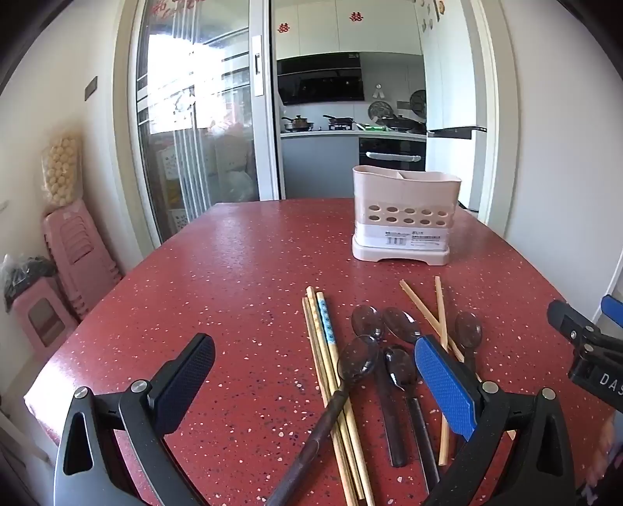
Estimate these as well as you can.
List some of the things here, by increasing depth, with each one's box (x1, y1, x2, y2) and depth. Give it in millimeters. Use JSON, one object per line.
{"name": "wooden chopstick", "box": [308, 287, 375, 506], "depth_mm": 120}
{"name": "wooden chopstick", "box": [435, 276, 450, 466], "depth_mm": 124}
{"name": "dark brown spoon", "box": [384, 345, 440, 493], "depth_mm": 190}
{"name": "dark brown spoon", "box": [266, 335, 379, 506], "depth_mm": 192}
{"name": "wooden chopstick", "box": [306, 286, 365, 499], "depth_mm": 199}
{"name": "dark brown spoon", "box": [455, 311, 482, 373], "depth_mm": 204}
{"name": "dark brown spoon", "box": [382, 307, 421, 345], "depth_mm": 225}
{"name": "wooden chopstick", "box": [399, 280, 516, 440], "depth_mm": 226}
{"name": "dark brown spoon", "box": [351, 306, 408, 467], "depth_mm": 233}
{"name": "black oven", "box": [359, 137, 426, 171], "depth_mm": 1787}
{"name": "metal cooking pot", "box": [282, 115, 314, 132], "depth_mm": 2046}

